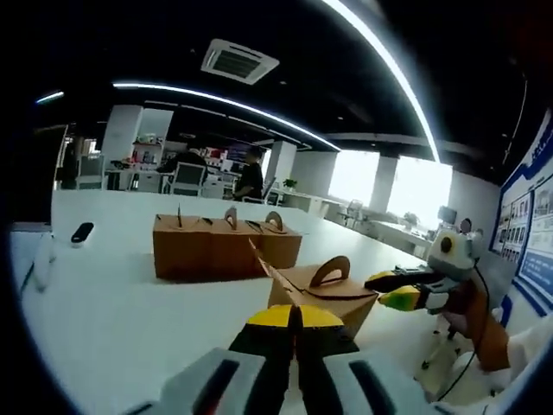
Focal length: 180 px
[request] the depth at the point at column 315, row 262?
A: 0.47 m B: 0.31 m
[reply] A: 0.47 m
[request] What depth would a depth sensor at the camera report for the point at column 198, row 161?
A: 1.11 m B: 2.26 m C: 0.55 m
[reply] B: 2.26 m
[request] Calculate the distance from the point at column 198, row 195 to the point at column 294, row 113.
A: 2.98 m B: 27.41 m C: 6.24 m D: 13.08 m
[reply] A: 2.98 m
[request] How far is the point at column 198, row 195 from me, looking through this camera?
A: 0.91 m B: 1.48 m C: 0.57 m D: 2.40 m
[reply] D: 2.40 m
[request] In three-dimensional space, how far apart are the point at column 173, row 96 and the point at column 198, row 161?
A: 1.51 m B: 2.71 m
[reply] B: 2.71 m
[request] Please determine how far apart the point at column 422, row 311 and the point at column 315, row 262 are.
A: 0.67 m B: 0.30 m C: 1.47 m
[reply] B: 0.30 m
